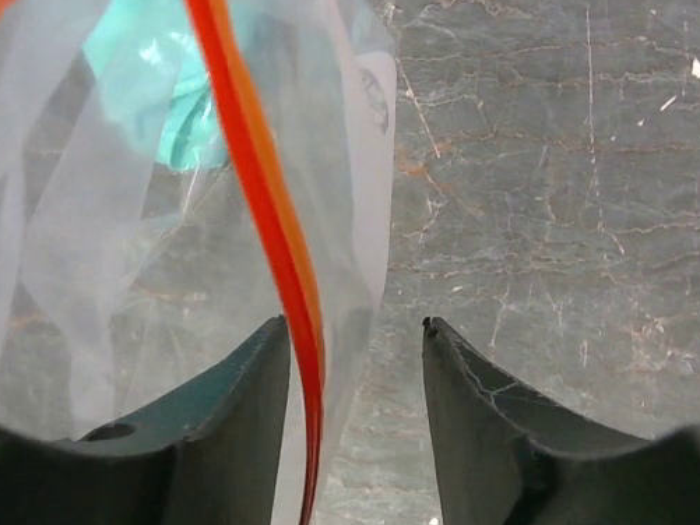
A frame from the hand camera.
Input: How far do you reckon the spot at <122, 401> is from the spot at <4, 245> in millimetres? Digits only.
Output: 140
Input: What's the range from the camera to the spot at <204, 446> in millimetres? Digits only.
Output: 70
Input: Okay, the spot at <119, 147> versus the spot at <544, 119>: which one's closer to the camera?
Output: spot at <544, 119>
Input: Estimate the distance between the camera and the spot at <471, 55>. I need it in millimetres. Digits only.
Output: 261
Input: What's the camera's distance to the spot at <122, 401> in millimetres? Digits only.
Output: 353
